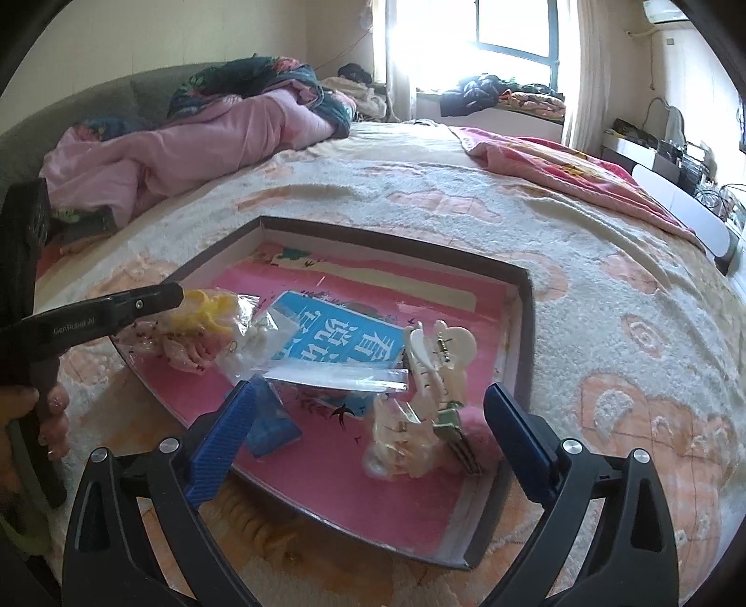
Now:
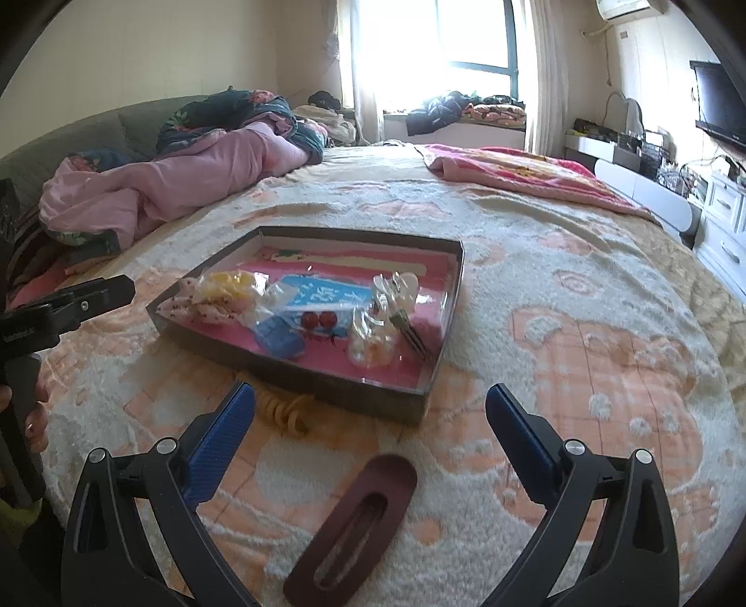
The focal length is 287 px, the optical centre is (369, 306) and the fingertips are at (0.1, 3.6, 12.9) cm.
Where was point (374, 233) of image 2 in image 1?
[409, 241]
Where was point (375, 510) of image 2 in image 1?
out of view
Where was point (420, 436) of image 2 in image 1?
[448, 577]
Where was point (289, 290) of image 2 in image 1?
[285, 323]
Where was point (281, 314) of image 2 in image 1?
[270, 373]
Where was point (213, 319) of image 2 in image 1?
[179, 365]
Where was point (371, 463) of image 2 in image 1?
out of view
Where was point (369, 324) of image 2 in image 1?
[399, 421]
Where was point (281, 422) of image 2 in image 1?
[264, 551]
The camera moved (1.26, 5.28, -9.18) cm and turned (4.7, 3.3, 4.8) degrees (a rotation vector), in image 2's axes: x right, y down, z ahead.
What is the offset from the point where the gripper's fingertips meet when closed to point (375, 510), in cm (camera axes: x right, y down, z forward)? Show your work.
Match in image 1: out of view, so can't triangulate
Estimated depth ≈ 12.1 cm
Right of the camera ≈ 0.3 cm
Down from the camera ≈ 10.5 cm
From the fingertips = (right, down, depth) - fingertips = (0.3, 10.5, 12.1) - (0.1, 3.6, 12.9) = (0.2, 6.9, -0.8) cm
Would the fingertips close on that exact spot? no
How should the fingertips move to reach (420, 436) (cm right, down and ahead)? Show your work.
Match in image 1: (448, 577)
Lens distortion: too large to triangulate
Estimated depth ≈ 17.1 cm
Right of the camera ≈ 3.3 cm
Down from the camera ≈ 8.4 cm
From the fingertips = (right, down, depth) - fingertips = (3.3, 8.4, 17.1) - (0.1, 3.6, 12.9) = (3.2, 4.8, 4.2) cm
Would the fingertips close on that exact spot? no
